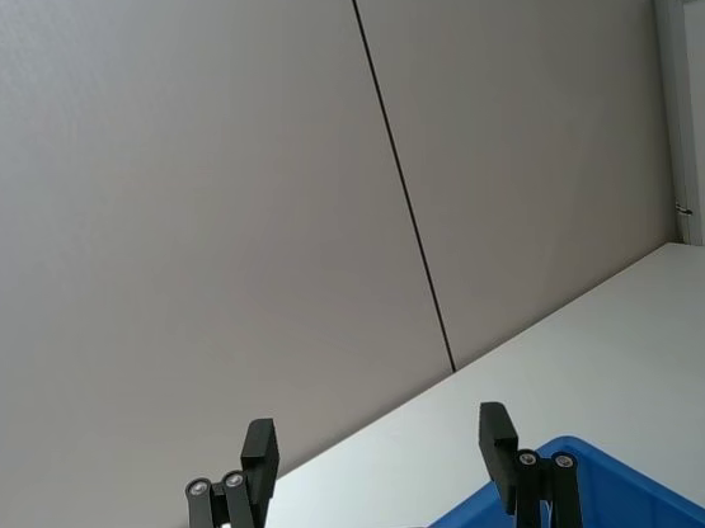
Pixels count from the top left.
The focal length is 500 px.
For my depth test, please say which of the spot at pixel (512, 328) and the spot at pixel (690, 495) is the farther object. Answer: the spot at pixel (512, 328)
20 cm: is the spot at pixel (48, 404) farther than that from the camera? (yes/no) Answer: yes
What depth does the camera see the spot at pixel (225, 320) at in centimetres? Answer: approximately 47.6 cm
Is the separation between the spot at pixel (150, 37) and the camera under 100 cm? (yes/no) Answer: yes
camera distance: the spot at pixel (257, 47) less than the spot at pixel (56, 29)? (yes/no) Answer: no
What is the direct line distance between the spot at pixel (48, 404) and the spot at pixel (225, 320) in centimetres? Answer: approximately 15.8 cm
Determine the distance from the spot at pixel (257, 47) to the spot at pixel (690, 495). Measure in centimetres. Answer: approximately 51.0 cm
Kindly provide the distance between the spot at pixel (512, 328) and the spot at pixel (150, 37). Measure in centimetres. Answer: approximately 52.4 cm
